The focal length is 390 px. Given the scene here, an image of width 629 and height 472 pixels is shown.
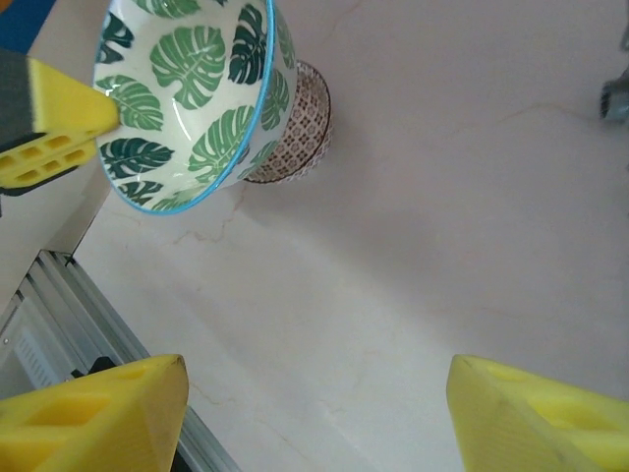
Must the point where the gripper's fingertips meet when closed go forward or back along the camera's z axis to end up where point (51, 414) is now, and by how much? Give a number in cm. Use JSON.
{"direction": "back", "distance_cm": 2.5}

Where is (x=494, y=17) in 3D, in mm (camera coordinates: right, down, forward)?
(158, -190, 332)

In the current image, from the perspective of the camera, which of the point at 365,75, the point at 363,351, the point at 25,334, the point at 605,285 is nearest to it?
the point at 605,285

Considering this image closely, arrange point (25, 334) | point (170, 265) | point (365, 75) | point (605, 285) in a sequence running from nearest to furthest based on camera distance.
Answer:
point (605, 285) < point (365, 75) < point (170, 265) < point (25, 334)

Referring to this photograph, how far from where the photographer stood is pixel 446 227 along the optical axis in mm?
317

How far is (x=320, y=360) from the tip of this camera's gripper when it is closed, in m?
0.259

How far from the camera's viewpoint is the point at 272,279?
37.9cm

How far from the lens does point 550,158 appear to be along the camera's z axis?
0.958ft

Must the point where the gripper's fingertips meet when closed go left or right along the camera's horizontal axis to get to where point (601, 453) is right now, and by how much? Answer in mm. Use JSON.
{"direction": "right", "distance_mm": 43}

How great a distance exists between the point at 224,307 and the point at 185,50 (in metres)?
0.261

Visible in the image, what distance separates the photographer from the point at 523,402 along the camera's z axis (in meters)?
0.068

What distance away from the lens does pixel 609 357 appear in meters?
0.254

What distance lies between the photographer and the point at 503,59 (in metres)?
0.322

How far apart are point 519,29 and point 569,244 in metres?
0.185

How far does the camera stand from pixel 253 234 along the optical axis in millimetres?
400

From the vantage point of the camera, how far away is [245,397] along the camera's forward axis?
1.205 feet

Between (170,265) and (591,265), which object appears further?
(170,265)

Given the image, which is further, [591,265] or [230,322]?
[230,322]

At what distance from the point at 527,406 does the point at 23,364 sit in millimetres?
653

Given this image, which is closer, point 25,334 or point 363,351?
point 363,351

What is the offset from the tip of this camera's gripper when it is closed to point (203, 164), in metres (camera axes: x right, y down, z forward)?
(-0.058, -0.070, 0.106)

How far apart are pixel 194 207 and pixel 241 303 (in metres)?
0.130

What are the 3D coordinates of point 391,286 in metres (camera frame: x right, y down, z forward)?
(0.067, 0.043, 0.327)

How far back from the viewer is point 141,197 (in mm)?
178

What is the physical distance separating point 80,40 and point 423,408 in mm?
541

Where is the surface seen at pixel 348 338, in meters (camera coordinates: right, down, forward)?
(0.031, 0.089, 0.335)

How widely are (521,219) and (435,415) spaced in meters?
0.163
